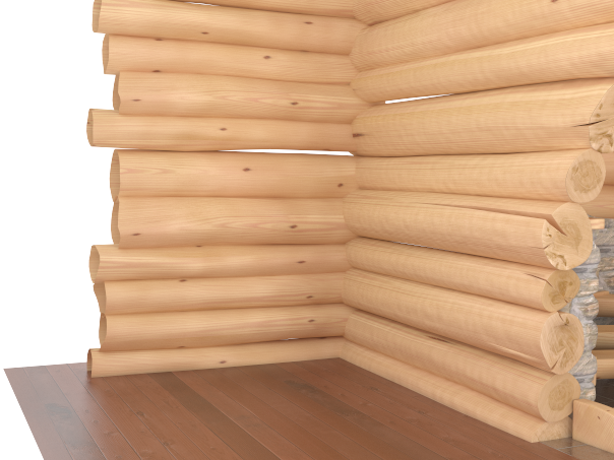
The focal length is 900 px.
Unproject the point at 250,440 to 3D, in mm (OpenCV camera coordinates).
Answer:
(-373, 1406, 6095)

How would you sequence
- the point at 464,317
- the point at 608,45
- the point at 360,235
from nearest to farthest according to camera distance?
1. the point at 608,45
2. the point at 464,317
3. the point at 360,235

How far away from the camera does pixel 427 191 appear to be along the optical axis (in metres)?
7.59

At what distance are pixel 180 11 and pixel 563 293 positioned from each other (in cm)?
411

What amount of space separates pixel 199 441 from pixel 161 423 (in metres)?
0.52

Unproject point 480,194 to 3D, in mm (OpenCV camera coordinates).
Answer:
(1335, -274, 6866)

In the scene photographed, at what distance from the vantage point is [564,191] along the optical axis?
5.84 metres

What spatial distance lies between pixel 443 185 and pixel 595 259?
5.08ft

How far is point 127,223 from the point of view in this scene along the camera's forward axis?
7.88 m

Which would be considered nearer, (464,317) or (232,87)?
(464,317)

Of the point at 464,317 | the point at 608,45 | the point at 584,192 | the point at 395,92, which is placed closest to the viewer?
the point at 608,45

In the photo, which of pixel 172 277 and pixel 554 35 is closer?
pixel 554 35

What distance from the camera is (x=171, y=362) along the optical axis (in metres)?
8.16

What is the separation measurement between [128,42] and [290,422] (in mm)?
3563

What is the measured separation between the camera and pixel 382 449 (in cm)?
588

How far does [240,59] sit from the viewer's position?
323 inches

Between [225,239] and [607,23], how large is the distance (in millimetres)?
4067

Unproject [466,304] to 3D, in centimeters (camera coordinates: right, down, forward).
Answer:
(121, 57, 680)

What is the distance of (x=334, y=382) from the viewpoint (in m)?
7.75

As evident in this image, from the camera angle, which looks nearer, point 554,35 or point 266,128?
point 554,35

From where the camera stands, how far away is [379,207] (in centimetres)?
794

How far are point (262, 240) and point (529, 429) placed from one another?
130 inches

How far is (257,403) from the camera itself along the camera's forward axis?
23.1ft
